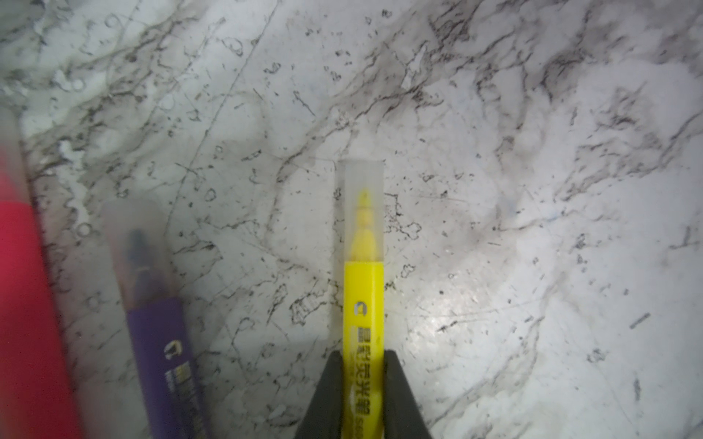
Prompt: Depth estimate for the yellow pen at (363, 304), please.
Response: about 3.4 inches

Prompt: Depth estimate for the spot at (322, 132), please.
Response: about 4.0 inches

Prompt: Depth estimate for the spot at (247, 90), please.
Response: about 3.9 inches

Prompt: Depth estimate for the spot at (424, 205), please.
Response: about 4.0 inches

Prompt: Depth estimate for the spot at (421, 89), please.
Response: about 4.2 inches

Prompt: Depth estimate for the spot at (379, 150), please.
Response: about 4.0 inches

